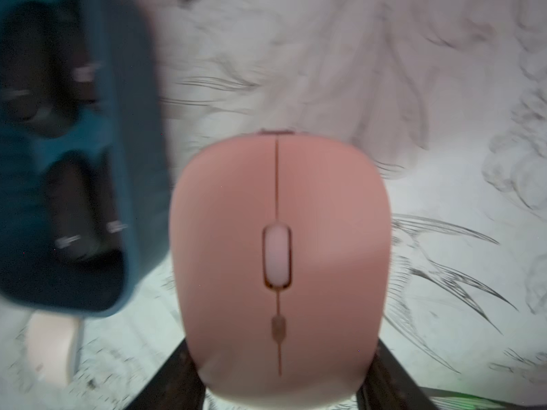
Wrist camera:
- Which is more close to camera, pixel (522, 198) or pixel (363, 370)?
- Pixel (363, 370).
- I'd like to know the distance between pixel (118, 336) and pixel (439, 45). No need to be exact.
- 398 millimeters.
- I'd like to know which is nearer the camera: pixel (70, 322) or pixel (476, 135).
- Pixel (476, 135).
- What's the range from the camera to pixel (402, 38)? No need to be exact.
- 151 millimeters.
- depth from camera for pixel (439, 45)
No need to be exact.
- 147 millimeters.
